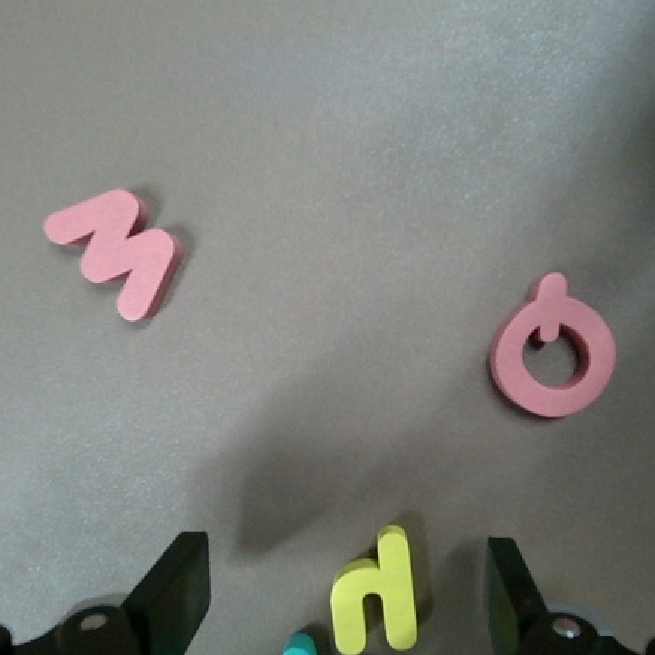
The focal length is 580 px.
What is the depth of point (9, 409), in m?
0.163
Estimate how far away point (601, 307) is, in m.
0.164
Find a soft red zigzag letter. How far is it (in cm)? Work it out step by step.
Position in the image: (106, 222)
Edge pixels: (79, 204), (164, 292)
Apparent span = sqrt((164 - 79)^2 + (292 - 204)^2) = 122 px
Physical span ≈ 3.2 cm
Depth = focal length * physical span / apparent span = 580 * 3.2 / 122 = 15.2 cm
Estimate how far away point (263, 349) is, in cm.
16.3
